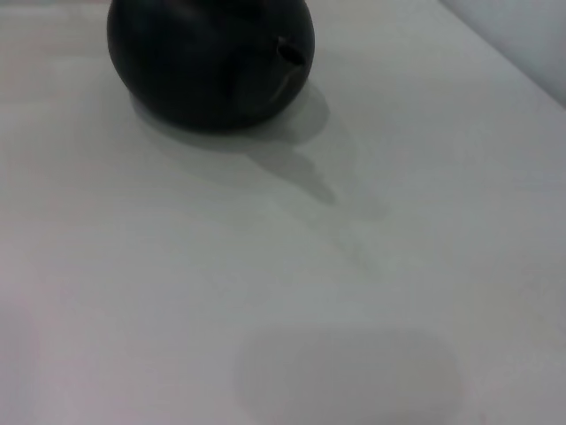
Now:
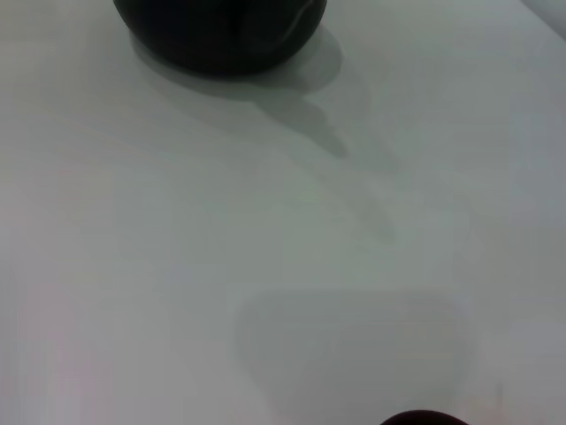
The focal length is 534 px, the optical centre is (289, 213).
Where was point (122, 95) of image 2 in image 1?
[123, 151]
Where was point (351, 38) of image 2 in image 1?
[336, 92]
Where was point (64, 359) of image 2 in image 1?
[72, 405]
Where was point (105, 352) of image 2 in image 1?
[111, 398]
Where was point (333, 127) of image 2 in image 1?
[322, 176]
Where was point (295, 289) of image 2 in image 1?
[289, 331]
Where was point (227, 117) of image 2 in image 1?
[222, 169]
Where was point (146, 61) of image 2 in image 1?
[145, 119]
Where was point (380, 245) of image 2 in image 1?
[368, 287]
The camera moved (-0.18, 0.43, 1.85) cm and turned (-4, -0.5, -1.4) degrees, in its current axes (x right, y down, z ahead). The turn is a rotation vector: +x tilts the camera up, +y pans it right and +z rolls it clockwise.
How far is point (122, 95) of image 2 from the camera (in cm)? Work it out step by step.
In image 1: (123, 151)
Lens distortion: small
Corrected for the turn = (123, 151) rotated by (4, 0.5, 1.4) degrees = (128, 109)
Disparity in y = 109 − 95 = 14 px
Pixels from centre = 109 − 213 = -104 px
Depth = (focal length × move down − pixels from centre × move ahead) / disparity = (534 × 0.43 − (-104) × 1.85) / 14 = (229.62 − (-192.4)) / 14 = 422.02 / 14 = 30.1 cm
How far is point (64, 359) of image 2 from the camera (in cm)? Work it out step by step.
In image 1: (72, 405)
Lens distortion: small
Corrected for the turn = (72, 405) rotated by (4, 0.5, 1.4) degrees = (78, 358)
Disparity in x = 78 − 64 = 14 px
Pixels from centre = 78 − 289 = -211 px
Depth = (focal length × move right − pixels from centre × move ahead) / disparity = (534 × (-0.18) − (-211) × 1.85) / 14 = (-96.12 − (-390.35)) / 14 = 294.23 / 14 = 21.0 cm
